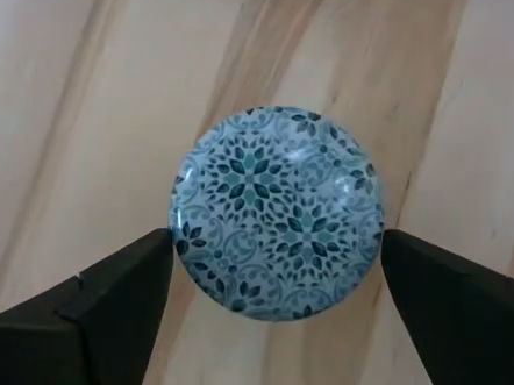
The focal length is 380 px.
**Question:** What translation, sideways and vertical only, points the jaws at the round patterned lavender holder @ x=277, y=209? (in m) Use a full sentence.
**Answer:** The planar move that aligns the end effector with the round patterned lavender holder is 0.001 meters left and 0.011 meters up.

